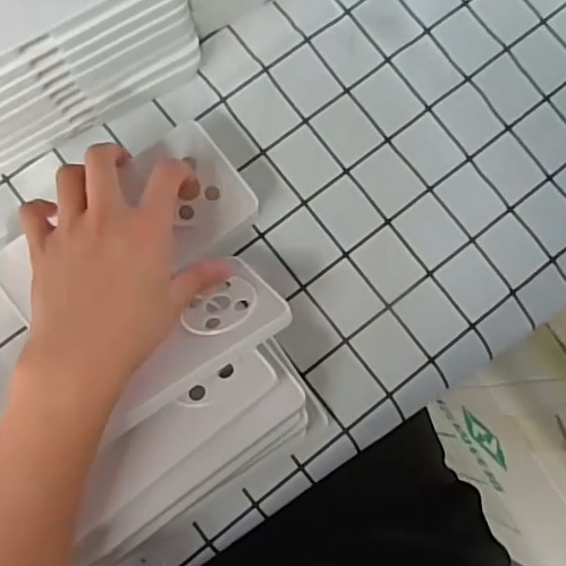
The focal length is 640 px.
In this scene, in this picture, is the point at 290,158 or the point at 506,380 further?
the point at 506,380

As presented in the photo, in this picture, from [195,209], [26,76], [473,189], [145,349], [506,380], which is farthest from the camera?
[506,380]

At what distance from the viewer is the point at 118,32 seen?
1.276 feet

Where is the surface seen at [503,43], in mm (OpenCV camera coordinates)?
(164, -177, 483)

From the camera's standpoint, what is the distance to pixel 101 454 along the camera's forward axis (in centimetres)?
35.9

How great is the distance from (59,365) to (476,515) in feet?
1.24

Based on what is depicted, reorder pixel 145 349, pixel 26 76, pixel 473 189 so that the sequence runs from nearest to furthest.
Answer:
pixel 145 349 < pixel 26 76 < pixel 473 189

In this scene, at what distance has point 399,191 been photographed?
1.514ft

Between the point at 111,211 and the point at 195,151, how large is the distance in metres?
0.09

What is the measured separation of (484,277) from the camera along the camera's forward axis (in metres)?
0.45

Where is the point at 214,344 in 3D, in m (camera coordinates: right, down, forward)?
(-0.042, 0.038, 0.386)

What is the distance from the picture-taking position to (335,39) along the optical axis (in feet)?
1.57

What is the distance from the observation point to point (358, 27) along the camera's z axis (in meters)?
0.48

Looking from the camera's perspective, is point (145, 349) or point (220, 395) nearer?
point (145, 349)

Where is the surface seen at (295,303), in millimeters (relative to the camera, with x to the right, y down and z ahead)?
(9, 15, 444)

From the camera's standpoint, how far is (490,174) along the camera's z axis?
1.535ft

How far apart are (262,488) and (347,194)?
21.4 centimetres

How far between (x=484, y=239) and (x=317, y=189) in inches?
4.94

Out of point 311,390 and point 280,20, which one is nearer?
point 311,390

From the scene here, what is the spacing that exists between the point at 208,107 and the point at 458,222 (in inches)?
7.78

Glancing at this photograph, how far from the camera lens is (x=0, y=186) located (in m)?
0.45

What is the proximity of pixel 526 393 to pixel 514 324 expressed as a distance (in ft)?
0.49

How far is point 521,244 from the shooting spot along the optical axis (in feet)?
1.51
